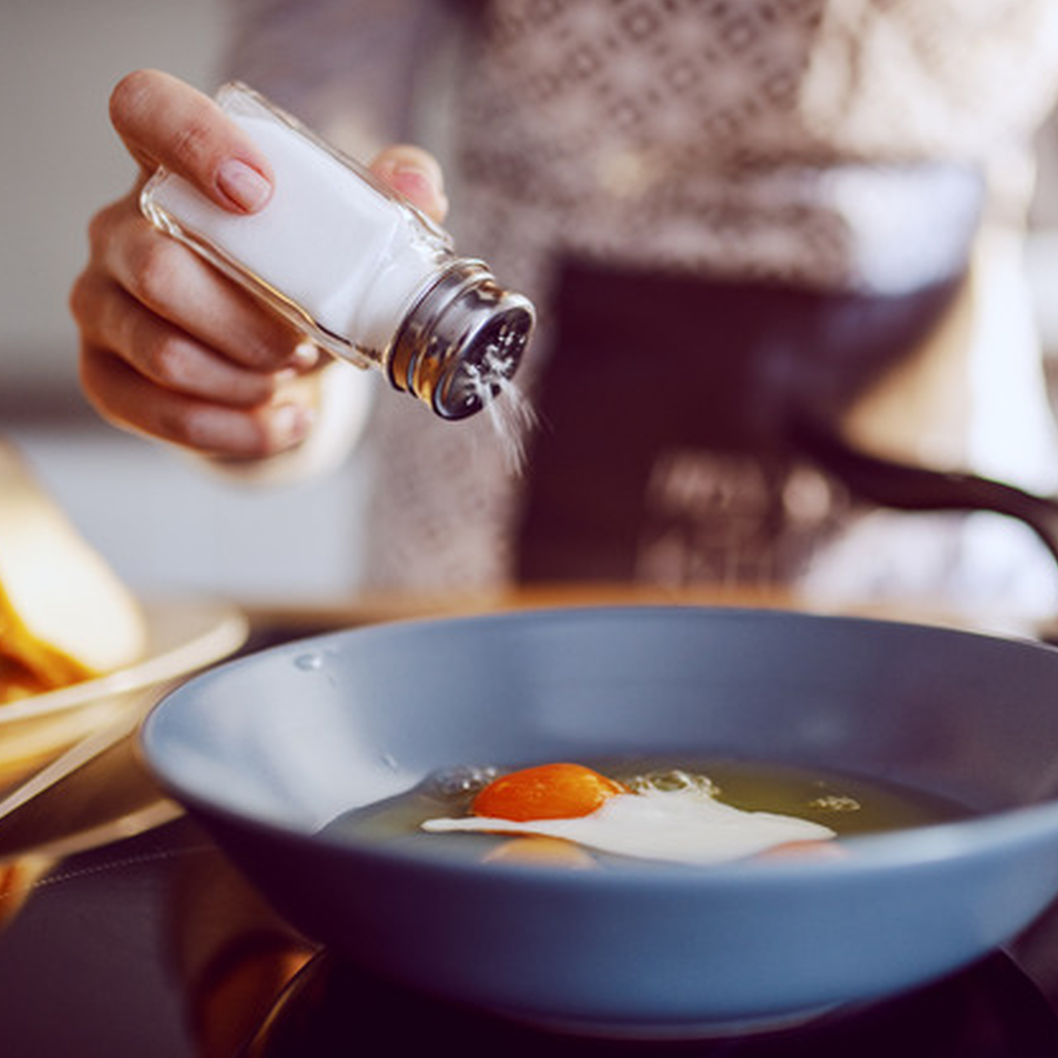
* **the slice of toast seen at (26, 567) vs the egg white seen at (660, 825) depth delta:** 6.6 in
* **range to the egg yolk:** 19.7 in
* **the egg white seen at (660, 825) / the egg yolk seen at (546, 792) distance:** 1.2 in
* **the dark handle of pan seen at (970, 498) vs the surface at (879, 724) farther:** The dark handle of pan seen at (970, 498)
